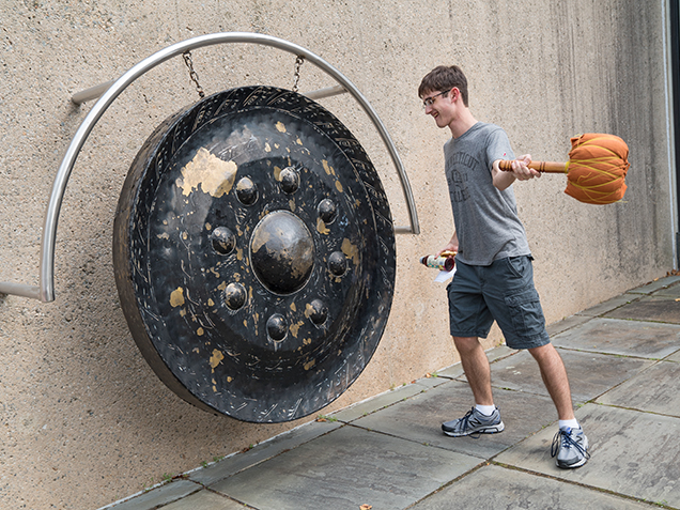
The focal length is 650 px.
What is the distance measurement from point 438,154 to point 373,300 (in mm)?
1835

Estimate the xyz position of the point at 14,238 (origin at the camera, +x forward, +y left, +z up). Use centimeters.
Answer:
(238, 118, 6)

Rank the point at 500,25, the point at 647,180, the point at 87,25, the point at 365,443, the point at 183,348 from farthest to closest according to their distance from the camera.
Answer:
the point at 647,180 > the point at 500,25 > the point at 365,443 > the point at 87,25 > the point at 183,348

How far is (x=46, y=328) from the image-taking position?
2470 mm

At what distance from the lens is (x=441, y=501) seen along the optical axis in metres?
2.51

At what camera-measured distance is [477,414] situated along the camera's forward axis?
3164 millimetres

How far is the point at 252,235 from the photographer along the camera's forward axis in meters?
2.23

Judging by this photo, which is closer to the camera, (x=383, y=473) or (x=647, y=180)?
(x=383, y=473)

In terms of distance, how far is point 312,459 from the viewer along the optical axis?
2988mm

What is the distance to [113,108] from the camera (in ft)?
8.64

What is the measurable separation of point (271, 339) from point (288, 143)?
2.35ft

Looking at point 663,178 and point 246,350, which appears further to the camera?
point 663,178

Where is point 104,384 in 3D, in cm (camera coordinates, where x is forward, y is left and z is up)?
(264, 95, -52)

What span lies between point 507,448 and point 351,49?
2262 mm

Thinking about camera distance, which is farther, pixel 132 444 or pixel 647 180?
pixel 647 180

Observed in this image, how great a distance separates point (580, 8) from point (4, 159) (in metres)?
5.04

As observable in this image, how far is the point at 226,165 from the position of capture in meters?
2.19

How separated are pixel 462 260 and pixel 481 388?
2.13 feet

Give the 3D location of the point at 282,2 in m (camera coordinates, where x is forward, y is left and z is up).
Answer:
(3.27, 0.29, 1.27)

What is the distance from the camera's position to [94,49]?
8.43 feet

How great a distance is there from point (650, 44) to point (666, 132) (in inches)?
38.7

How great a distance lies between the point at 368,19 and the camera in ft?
12.3

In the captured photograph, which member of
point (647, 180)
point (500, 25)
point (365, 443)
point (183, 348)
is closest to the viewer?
point (183, 348)
